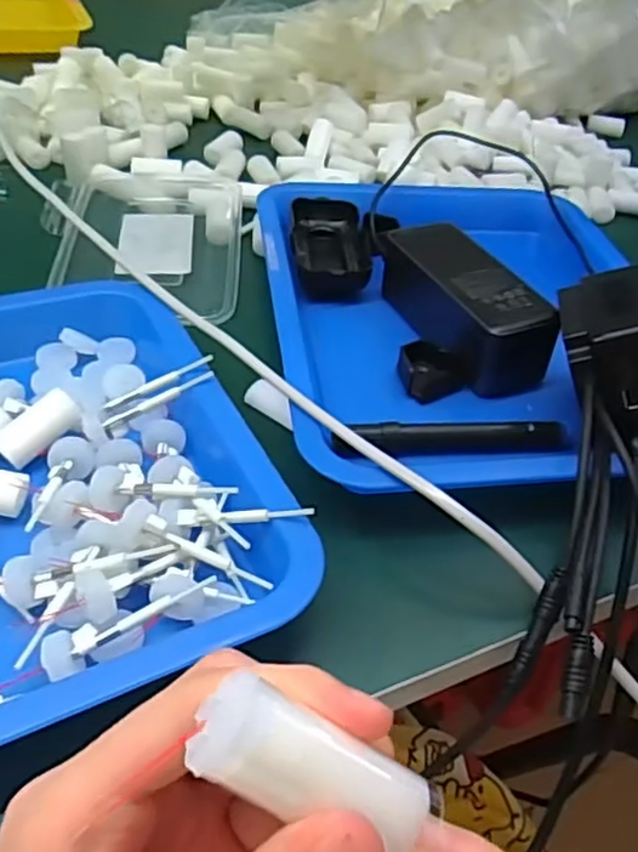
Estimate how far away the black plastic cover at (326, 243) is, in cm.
52.5
